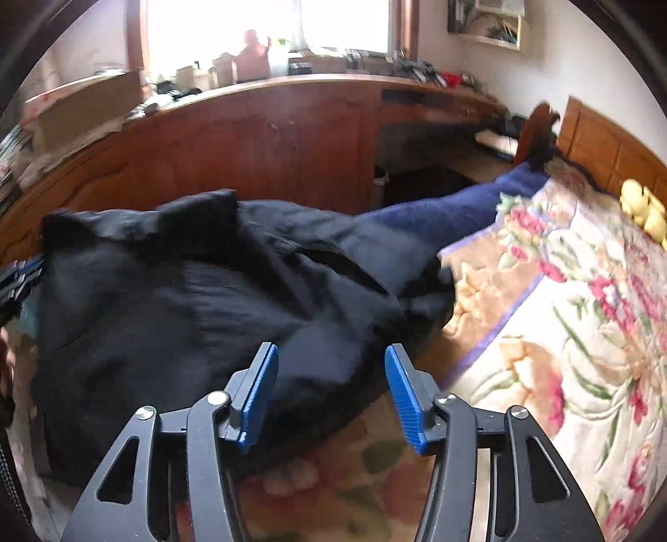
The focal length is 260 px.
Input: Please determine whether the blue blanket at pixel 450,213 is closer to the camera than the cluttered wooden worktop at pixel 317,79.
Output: Yes
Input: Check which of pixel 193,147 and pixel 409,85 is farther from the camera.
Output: Pixel 409,85
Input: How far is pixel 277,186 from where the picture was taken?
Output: Roughly 826 mm
